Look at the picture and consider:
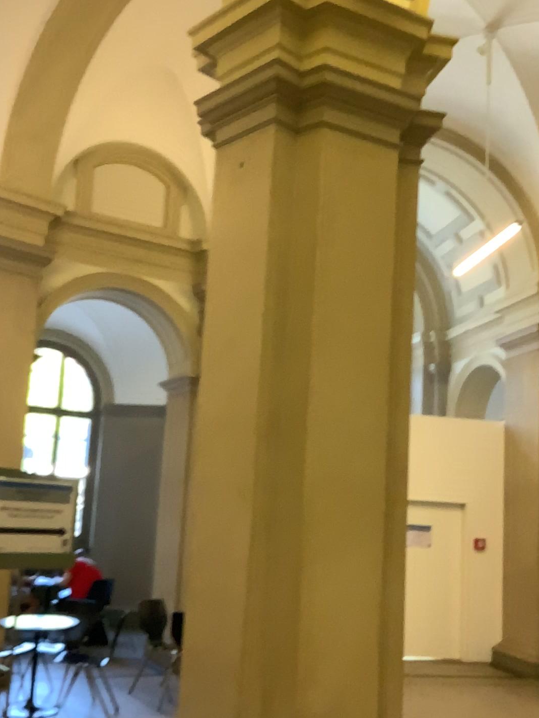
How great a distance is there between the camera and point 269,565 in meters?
4.43

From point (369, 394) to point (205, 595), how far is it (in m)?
1.49

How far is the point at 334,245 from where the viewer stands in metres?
4.76

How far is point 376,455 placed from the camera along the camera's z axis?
15.8 ft

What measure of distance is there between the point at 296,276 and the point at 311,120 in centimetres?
94

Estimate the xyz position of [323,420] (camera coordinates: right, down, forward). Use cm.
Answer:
(30, 35, 457)

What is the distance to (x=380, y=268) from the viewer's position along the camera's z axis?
491 centimetres

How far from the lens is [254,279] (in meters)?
4.65

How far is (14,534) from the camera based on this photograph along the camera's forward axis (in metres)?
3.30

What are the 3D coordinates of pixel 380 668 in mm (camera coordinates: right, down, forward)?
(645, 1796, 4694)

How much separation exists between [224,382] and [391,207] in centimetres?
149

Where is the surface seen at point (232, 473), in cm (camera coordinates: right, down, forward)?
(-21, 64, 453)

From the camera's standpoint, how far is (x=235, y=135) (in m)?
4.88

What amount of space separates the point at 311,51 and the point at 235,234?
1176mm

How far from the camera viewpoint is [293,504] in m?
4.46

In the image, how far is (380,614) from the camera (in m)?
4.76

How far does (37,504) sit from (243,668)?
168 centimetres
